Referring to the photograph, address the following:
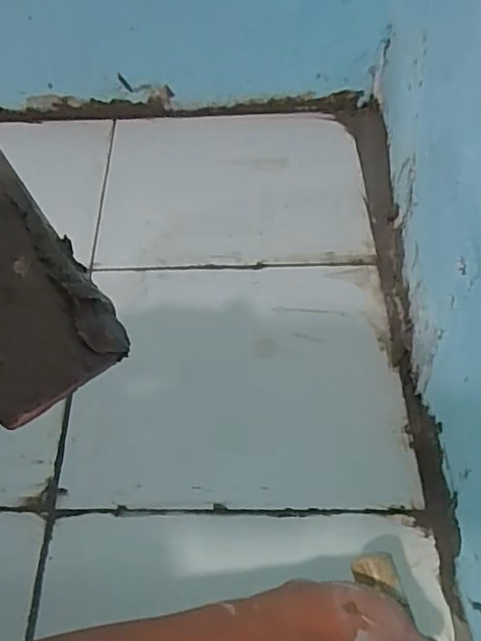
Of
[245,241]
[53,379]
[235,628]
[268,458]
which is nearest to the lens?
[53,379]

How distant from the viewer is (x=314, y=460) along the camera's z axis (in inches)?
25.26

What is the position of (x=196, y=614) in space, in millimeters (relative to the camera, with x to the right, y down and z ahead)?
(-30, 207, 391)

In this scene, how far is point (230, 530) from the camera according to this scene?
591 millimetres

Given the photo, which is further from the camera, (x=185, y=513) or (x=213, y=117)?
(x=213, y=117)

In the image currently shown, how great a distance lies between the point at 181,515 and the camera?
1.962 ft

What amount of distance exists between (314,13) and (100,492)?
31.58 inches

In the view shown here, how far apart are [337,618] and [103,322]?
296 mm

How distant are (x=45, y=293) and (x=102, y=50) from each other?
3.584 ft

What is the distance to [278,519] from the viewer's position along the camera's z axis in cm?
60.0

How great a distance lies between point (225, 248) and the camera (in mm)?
864

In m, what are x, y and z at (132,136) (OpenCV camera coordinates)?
(-0.179, -0.300, 0.985)

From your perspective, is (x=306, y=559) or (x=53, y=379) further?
(x=306, y=559)

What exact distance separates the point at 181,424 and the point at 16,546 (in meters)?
0.222

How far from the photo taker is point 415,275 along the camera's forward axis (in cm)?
74.5

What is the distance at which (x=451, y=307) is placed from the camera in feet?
1.990

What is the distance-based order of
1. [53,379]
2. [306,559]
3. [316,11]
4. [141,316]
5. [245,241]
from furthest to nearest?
1. [316,11]
2. [245,241]
3. [141,316]
4. [306,559]
5. [53,379]

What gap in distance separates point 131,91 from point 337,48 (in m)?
0.339

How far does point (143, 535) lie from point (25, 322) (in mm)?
403

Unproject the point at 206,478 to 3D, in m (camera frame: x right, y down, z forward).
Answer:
(-0.037, 0.174, 0.626)

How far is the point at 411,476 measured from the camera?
2.080ft

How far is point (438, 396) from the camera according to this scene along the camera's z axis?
2.110 feet

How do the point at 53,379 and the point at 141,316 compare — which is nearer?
the point at 53,379
